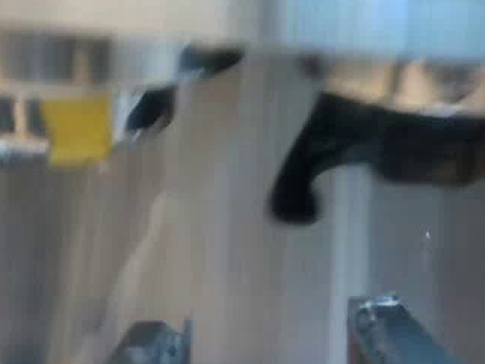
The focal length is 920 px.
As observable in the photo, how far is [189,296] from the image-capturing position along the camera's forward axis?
0.990 feet

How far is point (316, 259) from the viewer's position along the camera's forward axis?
0.954 feet

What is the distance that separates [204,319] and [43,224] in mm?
61

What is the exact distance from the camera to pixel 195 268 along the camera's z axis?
298 mm

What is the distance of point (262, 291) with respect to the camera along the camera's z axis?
0.297 m

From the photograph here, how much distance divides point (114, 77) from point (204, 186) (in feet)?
0.325

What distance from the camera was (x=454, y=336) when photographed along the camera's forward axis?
29.2 cm

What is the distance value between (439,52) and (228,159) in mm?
134

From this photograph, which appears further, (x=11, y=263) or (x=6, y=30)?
(x=11, y=263)

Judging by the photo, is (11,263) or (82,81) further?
(11,263)

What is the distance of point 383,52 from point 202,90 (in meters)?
0.126

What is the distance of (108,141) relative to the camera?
231 millimetres

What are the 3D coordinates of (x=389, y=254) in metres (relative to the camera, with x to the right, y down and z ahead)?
(0.046, 0.023, 0.287)

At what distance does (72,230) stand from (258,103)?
75 millimetres

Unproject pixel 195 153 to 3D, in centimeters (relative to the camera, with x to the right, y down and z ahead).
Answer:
(-1.5, -0.9, 28.6)

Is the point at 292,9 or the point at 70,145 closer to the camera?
the point at 292,9

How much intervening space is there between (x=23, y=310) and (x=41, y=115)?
10.7cm

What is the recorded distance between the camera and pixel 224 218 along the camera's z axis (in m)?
0.291

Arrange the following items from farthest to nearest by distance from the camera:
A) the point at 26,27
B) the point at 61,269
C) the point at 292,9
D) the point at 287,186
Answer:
the point at 61,269 → the point at 287,186 → the point at 26,27 → the point at 292,9

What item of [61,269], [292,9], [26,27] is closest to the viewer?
[292,9]

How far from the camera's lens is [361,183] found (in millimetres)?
281

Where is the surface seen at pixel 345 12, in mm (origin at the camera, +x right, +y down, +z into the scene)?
(17, -29, 156)

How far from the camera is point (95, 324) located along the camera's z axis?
310 millimetres
